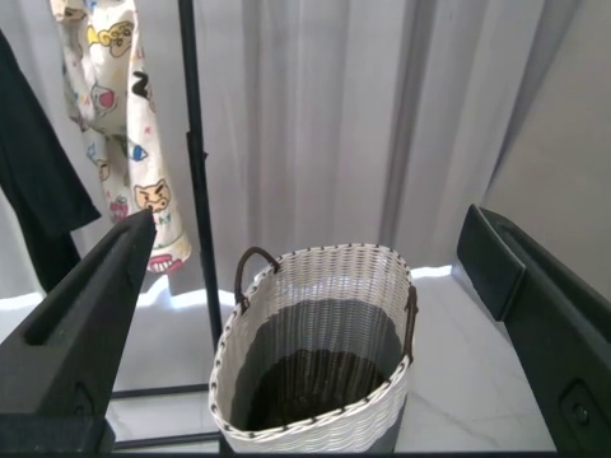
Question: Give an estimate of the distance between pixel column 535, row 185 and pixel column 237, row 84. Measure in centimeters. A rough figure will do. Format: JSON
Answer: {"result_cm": 90}

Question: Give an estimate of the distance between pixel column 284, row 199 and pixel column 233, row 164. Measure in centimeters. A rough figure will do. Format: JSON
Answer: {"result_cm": 18}

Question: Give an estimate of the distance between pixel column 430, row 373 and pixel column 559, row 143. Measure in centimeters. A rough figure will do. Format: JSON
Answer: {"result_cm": 74}

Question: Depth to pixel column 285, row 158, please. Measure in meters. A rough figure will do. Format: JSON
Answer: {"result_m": 1.14}

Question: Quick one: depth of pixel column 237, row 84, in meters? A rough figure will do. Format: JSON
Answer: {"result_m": 1.01}

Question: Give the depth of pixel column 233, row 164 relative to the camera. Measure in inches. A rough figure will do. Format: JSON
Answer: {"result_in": 45}

